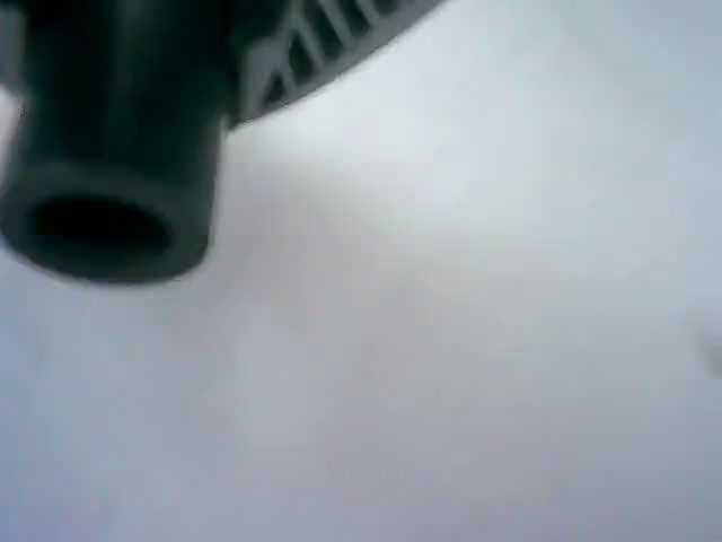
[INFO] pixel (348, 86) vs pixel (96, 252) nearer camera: pixel (96, 252)
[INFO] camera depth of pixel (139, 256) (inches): 2.5
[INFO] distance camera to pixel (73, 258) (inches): 2.5
